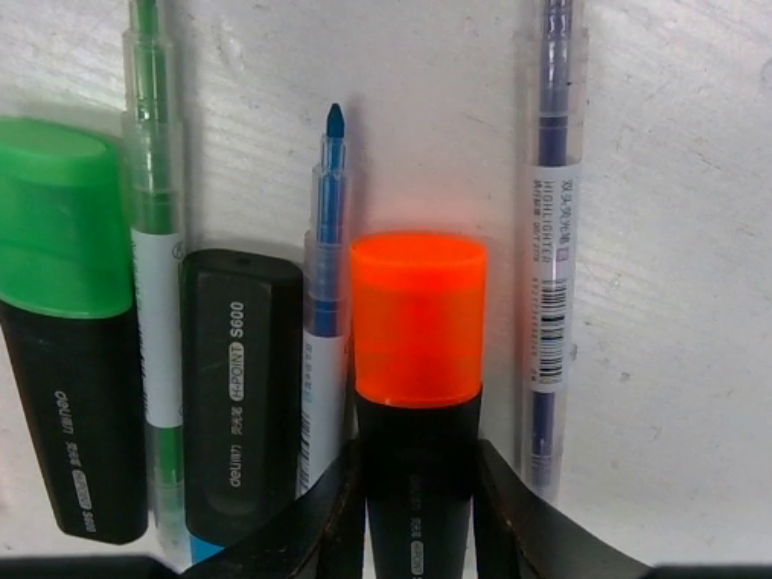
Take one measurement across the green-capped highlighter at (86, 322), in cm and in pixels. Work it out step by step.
Actual span ≈ 2.7 cm
Opposite edges: (4, 340), (134, 313)
Span in pixels = sqrt((134 - 4)^2 + (340 - 313)^2) = 133 px
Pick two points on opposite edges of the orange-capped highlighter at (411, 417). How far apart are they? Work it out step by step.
Actual span ≈ 2.6 cm
Opposite edges: (358, 417), (478, 417)
Span in pixels = 478 - 358 = 120 px
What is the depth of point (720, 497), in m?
0.157
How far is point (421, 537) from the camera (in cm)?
13.9
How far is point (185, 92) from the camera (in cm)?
10.6
